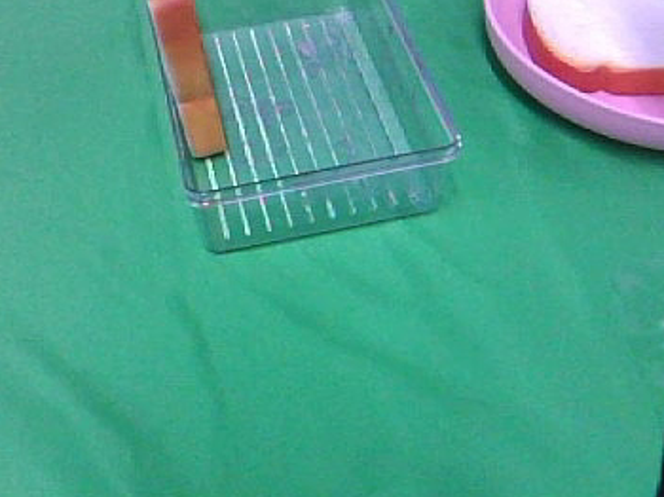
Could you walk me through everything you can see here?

A clear plastic container with a ridged bottom sits on a green surface, with an orange-brown, stick-like object along its left side. At the upper right, part of a pink plate holds what looks like a slice of bread with a reddish-brown crust. The rest of the view is mostly bare, slightly wrinkled green.

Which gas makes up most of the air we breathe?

Nitrogen

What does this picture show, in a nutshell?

It shows a clear container with an orange-brown object in it and a pink plate with a bread-like slice, all on a green surface.

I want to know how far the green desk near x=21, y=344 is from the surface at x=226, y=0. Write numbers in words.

Twenty-five centimetres

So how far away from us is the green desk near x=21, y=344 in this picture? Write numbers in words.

Forty-two centimetres

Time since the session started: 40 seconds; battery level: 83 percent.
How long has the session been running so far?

The session has been running for 40 seconds.

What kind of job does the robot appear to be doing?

It may be moving items to or from the clear container, but a single photo doesn't make that certain.

